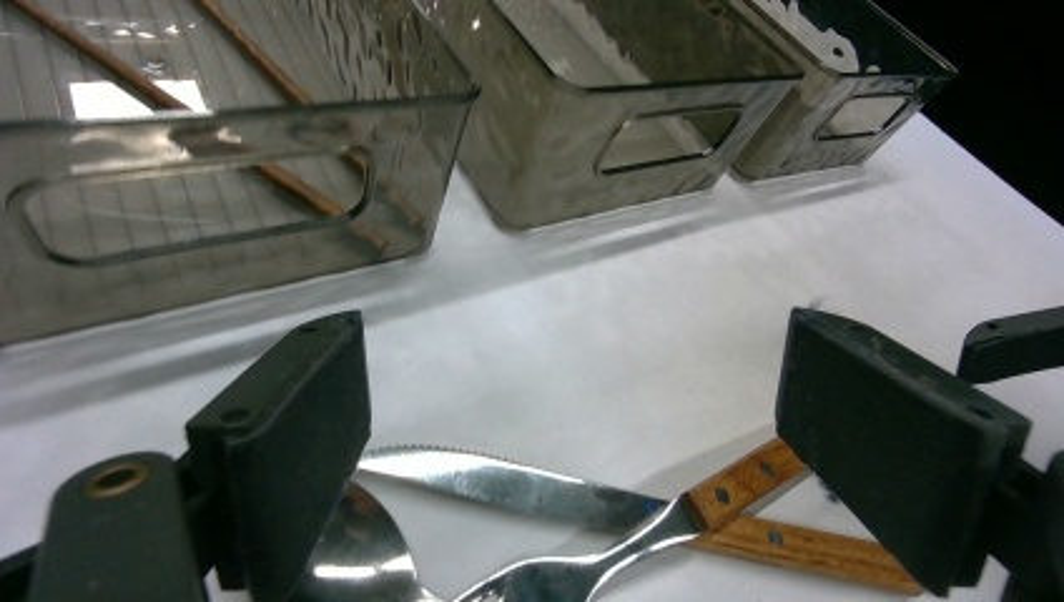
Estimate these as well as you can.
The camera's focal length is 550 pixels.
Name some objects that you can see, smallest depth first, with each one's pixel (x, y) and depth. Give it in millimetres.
clear gray plastic bin: [156, 154]; 128 mm
metal spoon: [360, 553]; 149 mm
knife with wooden handle: [505, 485]; 174 mm
clear gray plastic bin: [583, 106]; 195 mm
brown wooden chopstick: [129, 76]; 221 mm
brown wooden chopstick: [292, 91]; 245 mm
clear gray plastic bin: [864, 76]; 290 mm

